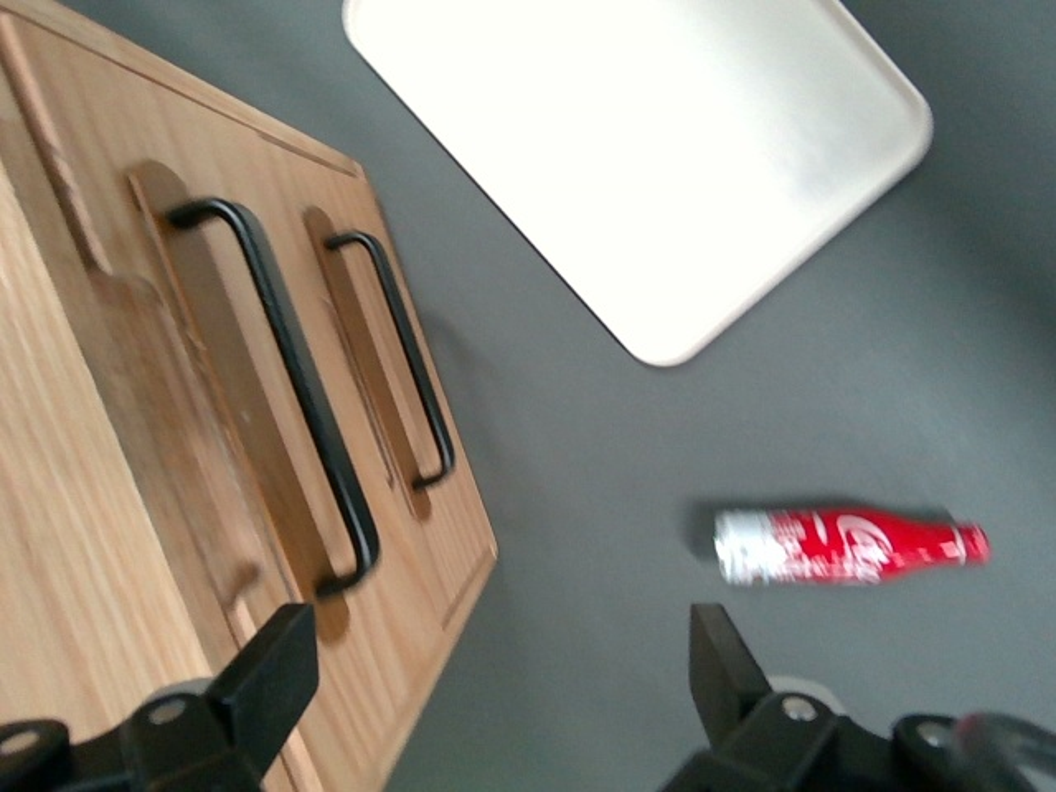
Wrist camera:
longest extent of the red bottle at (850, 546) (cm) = 20
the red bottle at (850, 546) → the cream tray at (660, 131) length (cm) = 34
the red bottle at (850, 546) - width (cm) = 6
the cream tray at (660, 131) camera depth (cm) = 48
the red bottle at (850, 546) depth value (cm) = 46
